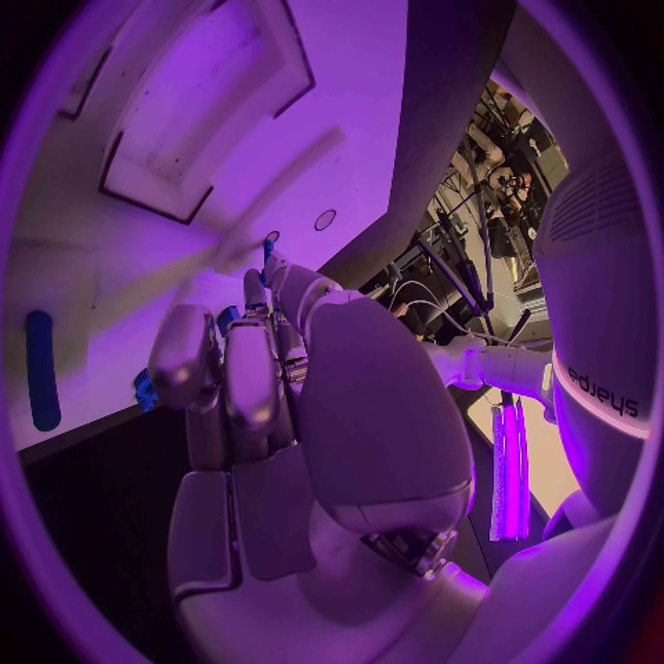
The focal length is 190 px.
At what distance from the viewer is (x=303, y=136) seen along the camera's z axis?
0.078m

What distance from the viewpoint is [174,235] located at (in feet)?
0.247

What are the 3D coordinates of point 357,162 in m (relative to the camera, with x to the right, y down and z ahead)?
(0.024, -0.103, 0.119)

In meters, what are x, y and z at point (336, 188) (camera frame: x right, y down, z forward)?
(0.008, -0.088, 0.129)

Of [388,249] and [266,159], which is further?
[388,249]

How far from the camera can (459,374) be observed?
0.385m

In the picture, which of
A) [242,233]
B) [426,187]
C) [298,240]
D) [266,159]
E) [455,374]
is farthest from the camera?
[455,374]

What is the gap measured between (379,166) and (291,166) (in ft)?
0.306

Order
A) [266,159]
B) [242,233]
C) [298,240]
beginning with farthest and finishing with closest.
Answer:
[298,240] > [242,233] > [266,159]

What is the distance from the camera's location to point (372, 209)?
0.204 m

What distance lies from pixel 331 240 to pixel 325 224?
4.2 centimetres

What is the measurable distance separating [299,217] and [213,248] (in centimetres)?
6.4

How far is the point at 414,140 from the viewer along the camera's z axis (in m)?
0.129

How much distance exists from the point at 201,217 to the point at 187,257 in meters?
0.027

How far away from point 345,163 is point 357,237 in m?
0.150

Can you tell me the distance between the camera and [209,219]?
8.5 cm

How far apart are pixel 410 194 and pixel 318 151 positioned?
8.09 inches

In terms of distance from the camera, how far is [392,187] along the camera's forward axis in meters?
0.188

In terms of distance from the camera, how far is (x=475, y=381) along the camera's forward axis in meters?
0.392

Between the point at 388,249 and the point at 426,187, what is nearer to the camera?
the point at 426,187

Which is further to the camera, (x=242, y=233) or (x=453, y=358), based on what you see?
(x=453, y=358)

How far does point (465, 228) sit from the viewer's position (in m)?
1.132

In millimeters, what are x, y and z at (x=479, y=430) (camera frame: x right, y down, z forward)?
(1875, 989, 1701)
